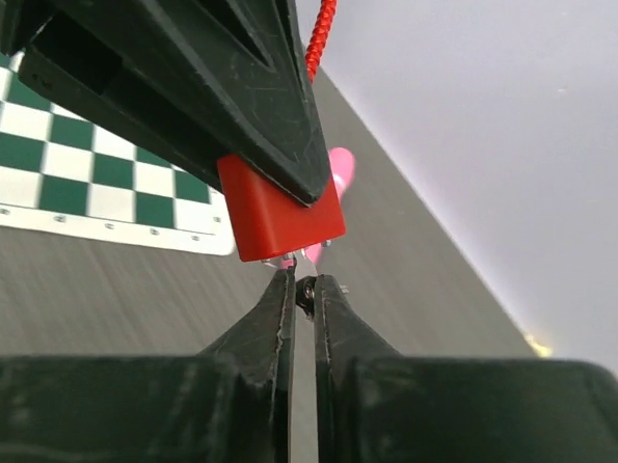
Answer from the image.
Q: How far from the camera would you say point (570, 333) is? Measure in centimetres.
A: About 60.1 centimetres.
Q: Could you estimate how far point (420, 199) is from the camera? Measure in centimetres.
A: About 67.9 centimetres.
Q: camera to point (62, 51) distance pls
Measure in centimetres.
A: About 11.5 centimetres.
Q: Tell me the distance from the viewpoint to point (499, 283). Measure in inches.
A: About 25.5 inches.
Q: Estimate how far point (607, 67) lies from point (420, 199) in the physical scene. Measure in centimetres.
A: About 28.2 centimetres.
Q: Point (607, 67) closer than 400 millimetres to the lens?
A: No.
